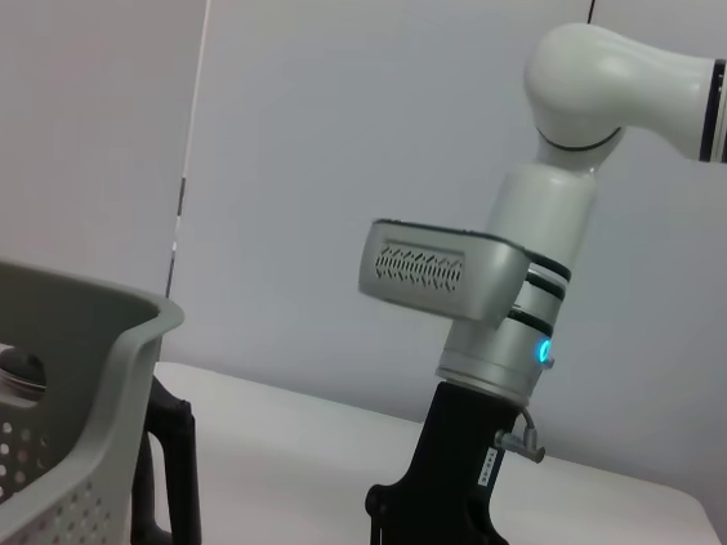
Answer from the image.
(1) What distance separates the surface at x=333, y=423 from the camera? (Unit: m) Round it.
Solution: 0.82 m
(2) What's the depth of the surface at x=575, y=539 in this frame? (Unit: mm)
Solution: 646 mm
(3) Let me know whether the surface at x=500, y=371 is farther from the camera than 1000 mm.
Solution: nope
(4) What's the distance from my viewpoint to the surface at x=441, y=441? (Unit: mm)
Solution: 441 mm
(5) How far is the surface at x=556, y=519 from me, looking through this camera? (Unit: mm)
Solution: 678 mm
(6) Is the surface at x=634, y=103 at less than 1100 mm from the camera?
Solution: yep
